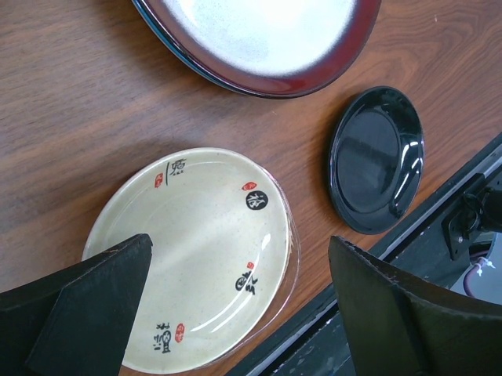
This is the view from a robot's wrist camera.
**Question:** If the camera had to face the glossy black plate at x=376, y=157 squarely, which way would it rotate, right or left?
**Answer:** right

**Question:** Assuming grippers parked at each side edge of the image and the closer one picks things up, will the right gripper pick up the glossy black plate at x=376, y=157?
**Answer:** yes

